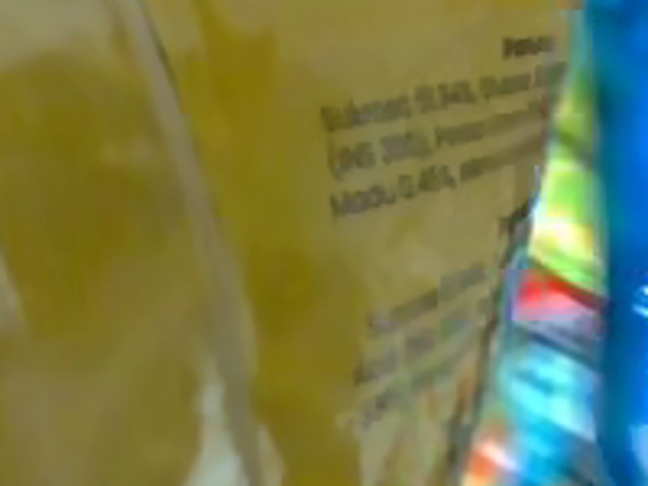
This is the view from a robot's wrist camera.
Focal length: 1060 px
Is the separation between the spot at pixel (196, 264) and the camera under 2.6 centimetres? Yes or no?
no

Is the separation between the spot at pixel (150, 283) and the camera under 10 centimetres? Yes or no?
yes

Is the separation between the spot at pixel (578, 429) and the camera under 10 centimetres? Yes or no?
no

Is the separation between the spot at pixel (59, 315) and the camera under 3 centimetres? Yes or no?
no

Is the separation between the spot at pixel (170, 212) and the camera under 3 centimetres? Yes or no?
no

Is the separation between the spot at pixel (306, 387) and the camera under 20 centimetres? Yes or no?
yes

